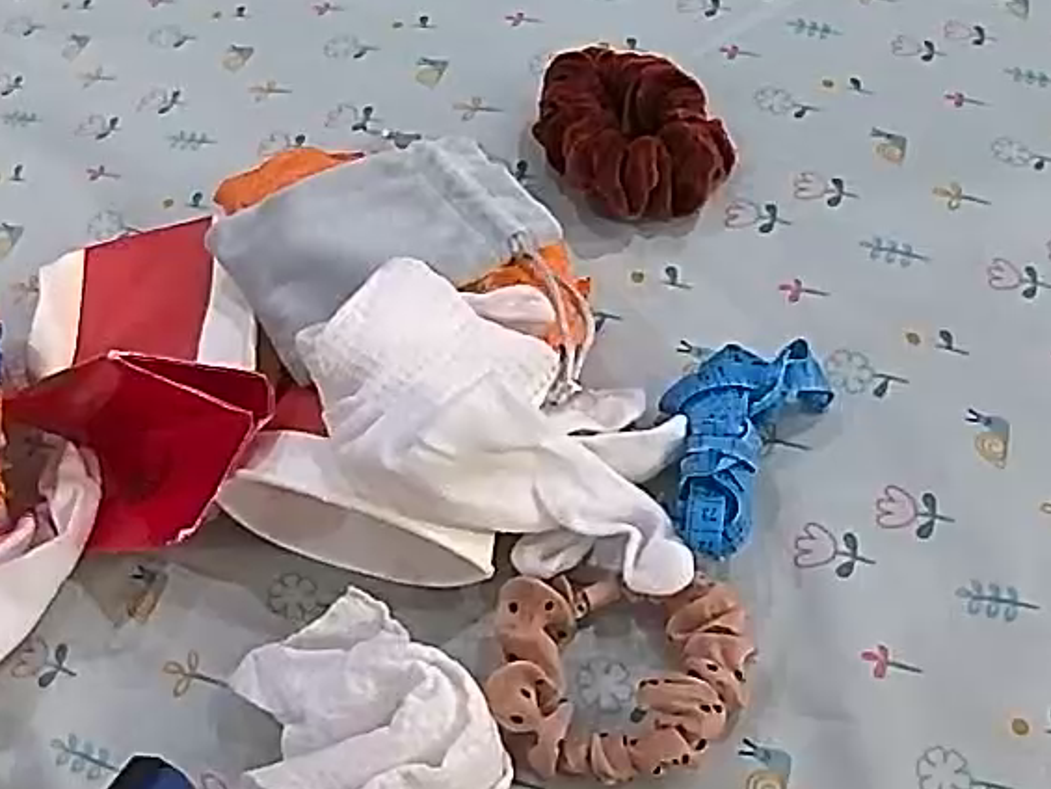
Prompt: Judging by the image, how wide do you think the dark red scrunchie at pixel (629, 129) is? Use metres.
Response: around 0.075 meters

Prompt: depth from camera for the grey pouch
Use metres.
Response: around 0.360 meters

Prompt: I need to know which of the dark red scrunchie at pixel (629, 129) and the tan scrunchie at pixel (681, 709) is farther from the camera.
Response: the dark red scrunchie

